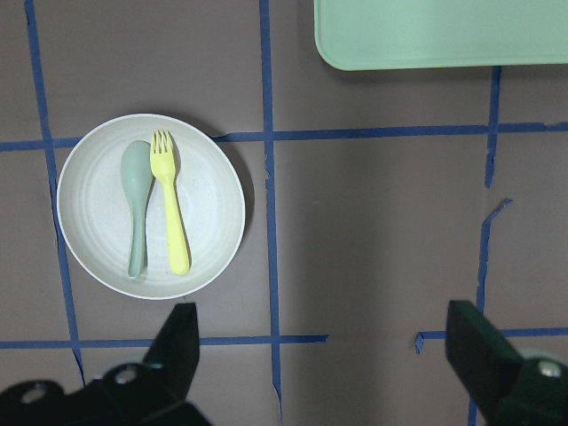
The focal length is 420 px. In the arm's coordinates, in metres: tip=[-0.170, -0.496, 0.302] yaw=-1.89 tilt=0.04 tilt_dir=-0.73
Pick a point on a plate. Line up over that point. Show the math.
Plate: pixel (213, 205)
Spot straight below the gripper: (303, 199)
Gap right in the picture ≈ -0.101 m
Gap up in the picture ≈ -0.005 m
Picture right, in the arm's axes = (cos(yaw), sin(yaw)) = (cos(-1.89), sin(-1.89)) = (-0.314, -0.949)
Picture up, in the arm's axes = (-sin(yaw), cos(yaw)) = (0.949, -0.314)
Move = gap right * picture right + gap up * picture up = -0.101 * (-0.314, -0.949) + (-0.005) * (0.949, -0.314) = (0.027, 0.097) m
Goal = tip + move = (-0.170, -0.496) + (0.027, 0.097) = (-0.143, -0.399) m
Length of the move = sqrt(0.027^2 + 0.097^2) = 0.101 m
Lined up to begin with (within 0.02 m)? 0.101 >= 0.02, so no
